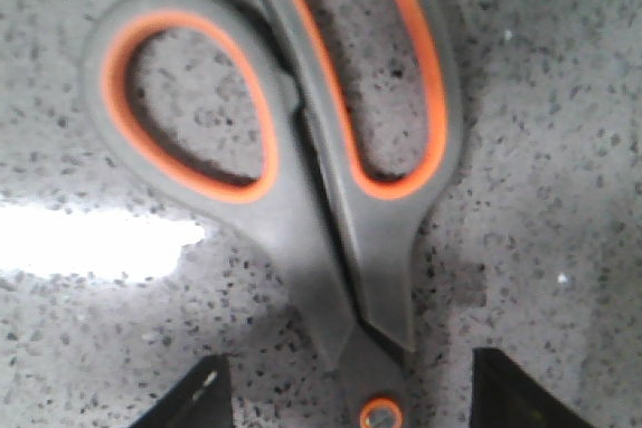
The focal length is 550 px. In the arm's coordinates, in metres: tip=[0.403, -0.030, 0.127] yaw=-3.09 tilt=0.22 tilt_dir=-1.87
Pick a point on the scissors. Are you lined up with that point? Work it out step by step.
Scissors: at (327, 210)
Spot straight below the gripper: (349, 362)
Gap right in the image ≈ -0.004 m
Gap up in the image ≈ 0.037 m
Image right, in the arm's axes = (cos(yaw), sin(yaw)) = (cos(-3.09), sin(-3.09)) = (-0.999, -0.052)
Image up, in the arm's axes = (-sin(yaw), cos(yaw)) = (0.052, -0.999)
Move = gap right * image right + gap up * image up = -0.004 * (-0.999, -0.052) + 0.037 * (0.052, -0.999) = (0.006, -0.037) m
Target = tip + move = (0.403, -0.030) + (0.006, -0.037) = (0.409, -0.067) m
Distance to move = sqrt(0.006^2 + (-0.037)^2) = 0.037 m
Lined up (within 0.02 m)? 0.037 >= 0.02, so no
